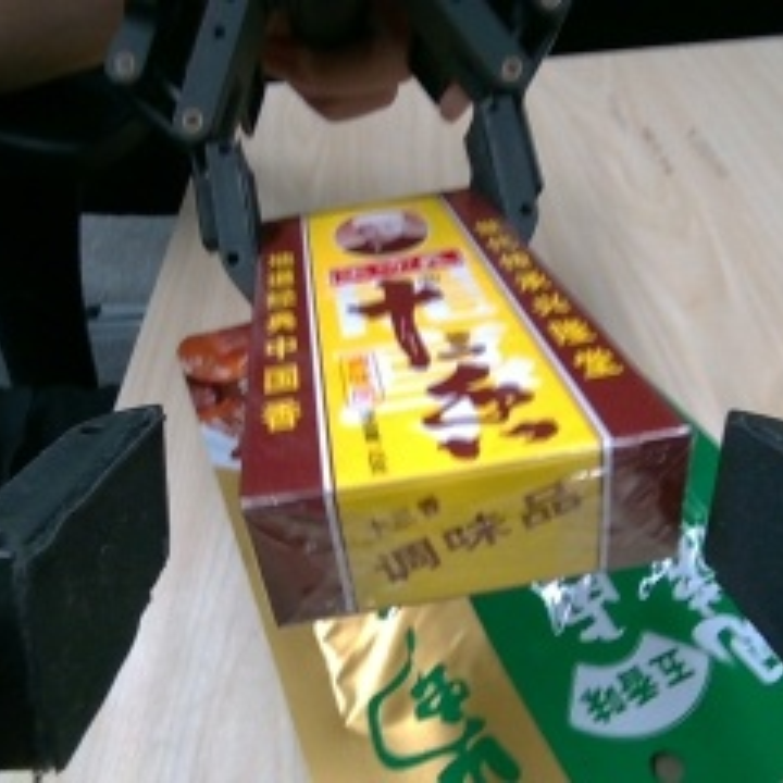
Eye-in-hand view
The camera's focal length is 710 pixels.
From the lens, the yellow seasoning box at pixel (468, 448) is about 10.3 centimetres away.
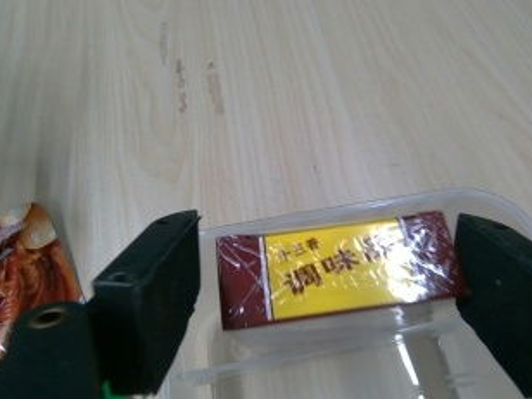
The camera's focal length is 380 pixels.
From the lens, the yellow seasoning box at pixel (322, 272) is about 9.2 centimetres away.
